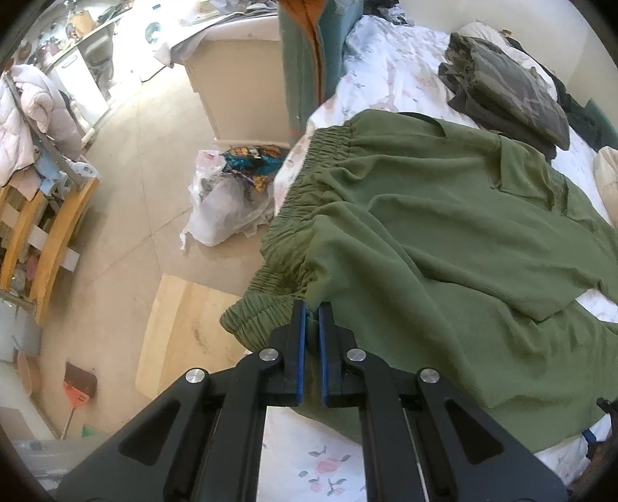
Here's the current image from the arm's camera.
Work out how far the spot at (133, 321) is from the camera's viewpoint. (Unit: cm) Reply in plain English.
Seen from the camera, the spot at (133, 321) lies at a depth of 63.6 cm.
Depth-wise, which is further back, the spot at (397, 284) or the spot at (239, 255)? Reply in plain English.
Out of the spot at (397, 284) and the spot at (239, 255), the one further from the camera is the spot at (239, 255).
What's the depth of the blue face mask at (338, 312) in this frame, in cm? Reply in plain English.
I don't see any blue face mask in this image.
Find the floor. Give the pixel, then the depth in cm.
(146, 162), 92.8 cm
